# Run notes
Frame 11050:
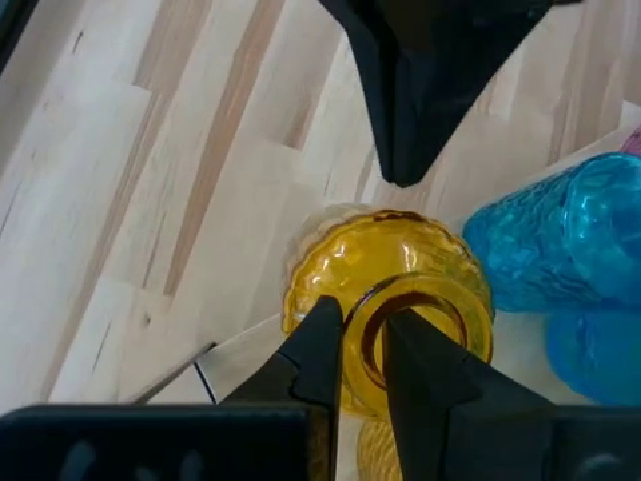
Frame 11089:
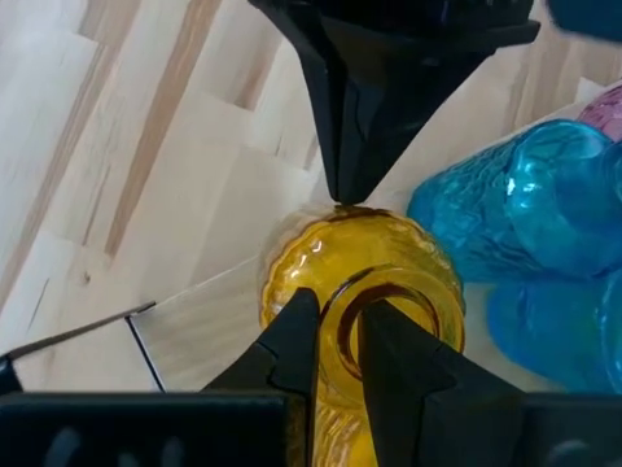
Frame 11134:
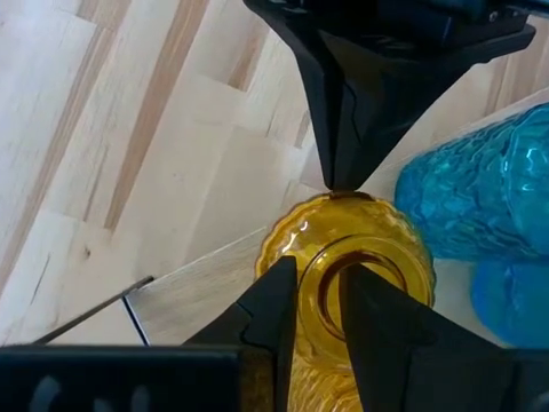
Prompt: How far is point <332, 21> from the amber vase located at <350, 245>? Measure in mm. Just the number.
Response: 62

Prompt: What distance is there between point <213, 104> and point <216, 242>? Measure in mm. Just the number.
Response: 88

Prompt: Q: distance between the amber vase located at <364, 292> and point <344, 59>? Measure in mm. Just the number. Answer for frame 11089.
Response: 65

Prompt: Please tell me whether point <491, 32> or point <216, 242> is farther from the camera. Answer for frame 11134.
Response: point <216, 242>

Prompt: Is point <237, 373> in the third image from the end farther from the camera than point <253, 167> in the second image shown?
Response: Nope

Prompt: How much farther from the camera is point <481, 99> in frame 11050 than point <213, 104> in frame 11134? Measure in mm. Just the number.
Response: 70

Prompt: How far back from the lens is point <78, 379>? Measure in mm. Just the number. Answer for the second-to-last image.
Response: 225

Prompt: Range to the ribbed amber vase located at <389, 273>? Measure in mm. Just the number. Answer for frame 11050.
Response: 108

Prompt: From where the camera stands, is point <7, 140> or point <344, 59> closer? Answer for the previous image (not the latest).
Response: point <344, 59>

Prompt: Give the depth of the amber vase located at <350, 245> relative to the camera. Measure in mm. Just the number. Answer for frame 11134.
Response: 107

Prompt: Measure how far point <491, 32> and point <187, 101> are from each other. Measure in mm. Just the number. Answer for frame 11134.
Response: 187

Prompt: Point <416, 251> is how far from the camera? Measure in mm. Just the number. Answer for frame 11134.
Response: 114

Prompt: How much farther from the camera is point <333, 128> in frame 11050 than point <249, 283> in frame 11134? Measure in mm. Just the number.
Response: 98

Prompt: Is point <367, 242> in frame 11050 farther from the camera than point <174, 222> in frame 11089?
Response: Nope

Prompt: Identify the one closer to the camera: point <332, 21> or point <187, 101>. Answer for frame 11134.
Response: point <332, 21>

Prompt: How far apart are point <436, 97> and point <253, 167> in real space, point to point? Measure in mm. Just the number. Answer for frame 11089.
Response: 152

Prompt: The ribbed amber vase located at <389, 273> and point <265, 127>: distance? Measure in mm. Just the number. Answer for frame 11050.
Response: 199

